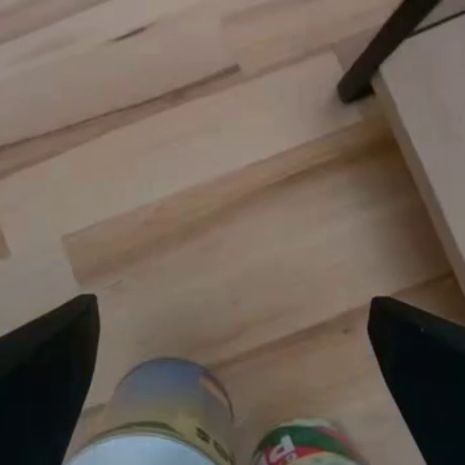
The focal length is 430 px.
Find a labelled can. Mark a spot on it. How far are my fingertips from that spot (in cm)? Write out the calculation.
Where the fingertips would meet: at (242, 318), depth ≈ 11.0 cm
Labelled can: at (303, 451), depth ≈ 19.6 cm
Forward = object depth - fingertip depth = 19.6 - 11.0 = 8.6 cm
Right of the fingertips ≈ 3.6 cm
Down from the fingertips ≈ 7.6 cm
Total distance = sqrt(forward^2 + right^2 + down^2) = sqrt(8.6^2 + 3.6^2 + 7.6^2) = 12.0 cm
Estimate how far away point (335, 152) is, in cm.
23.4
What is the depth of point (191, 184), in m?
0.234
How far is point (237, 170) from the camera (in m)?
0.234
